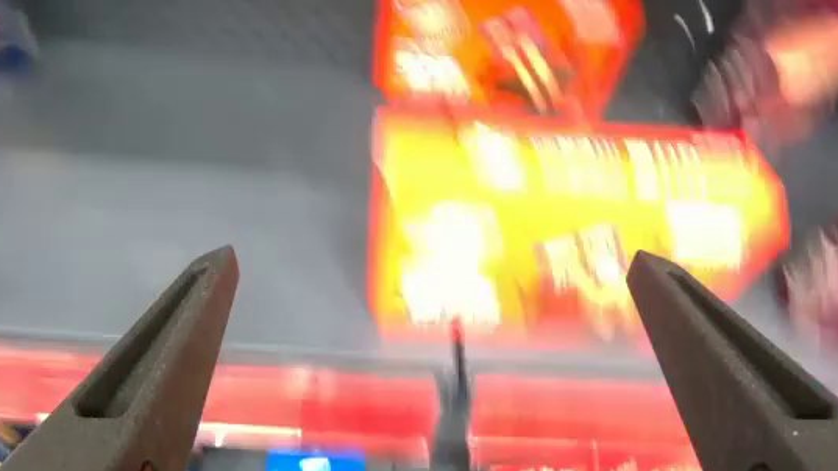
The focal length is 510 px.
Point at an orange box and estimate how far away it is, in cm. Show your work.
Location: (529, 55)
Edge pixels: (375, 59), (626, 59)
Apparent span = 626 − 375 = 251 px
Real span ≈ 19.8 cm
Depth = focal length × real span ÷ apparent span = 510 × 19.8 ÷ 251 = 40.2 cm
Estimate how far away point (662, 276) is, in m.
0.111
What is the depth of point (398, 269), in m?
0.249
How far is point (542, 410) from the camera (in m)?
0.268
